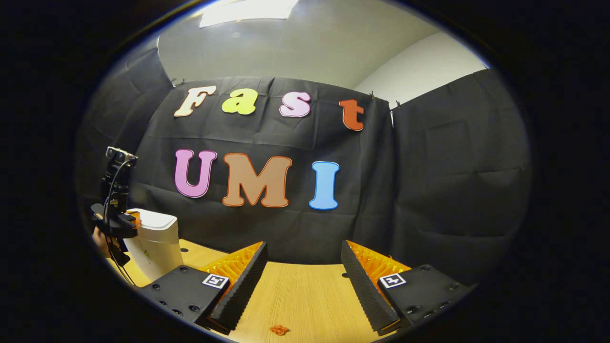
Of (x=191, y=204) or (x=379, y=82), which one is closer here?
(x=191, y=204)

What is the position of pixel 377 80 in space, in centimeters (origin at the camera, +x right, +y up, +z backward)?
(102.7, 162.1, -146.0)

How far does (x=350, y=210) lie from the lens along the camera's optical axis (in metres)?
0.835

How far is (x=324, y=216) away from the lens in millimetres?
818

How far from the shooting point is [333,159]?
87.5 centimetres

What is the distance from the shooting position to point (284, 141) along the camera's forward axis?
827 mm

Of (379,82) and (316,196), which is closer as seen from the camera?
(316,196)

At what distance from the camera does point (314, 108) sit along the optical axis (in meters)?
0.916

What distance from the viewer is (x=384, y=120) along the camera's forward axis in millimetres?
1015

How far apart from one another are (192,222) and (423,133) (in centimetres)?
162.4

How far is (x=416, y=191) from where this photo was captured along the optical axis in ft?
2.572

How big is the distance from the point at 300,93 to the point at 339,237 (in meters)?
1.081

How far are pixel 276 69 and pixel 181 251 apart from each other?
93.24 inches

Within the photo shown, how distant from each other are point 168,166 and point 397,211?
1.462m

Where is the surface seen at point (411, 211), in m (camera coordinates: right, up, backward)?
(0.683, -0.176, -0.783)

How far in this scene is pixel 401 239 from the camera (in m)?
0.782

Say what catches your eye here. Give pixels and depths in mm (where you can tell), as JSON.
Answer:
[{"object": "bin", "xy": [157, 245]}, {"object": "small orange scrap", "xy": [279, 328]}, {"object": "wooden table", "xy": [305, 295], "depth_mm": 460}]

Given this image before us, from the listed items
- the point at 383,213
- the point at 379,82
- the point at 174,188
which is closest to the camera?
the point at 174,188
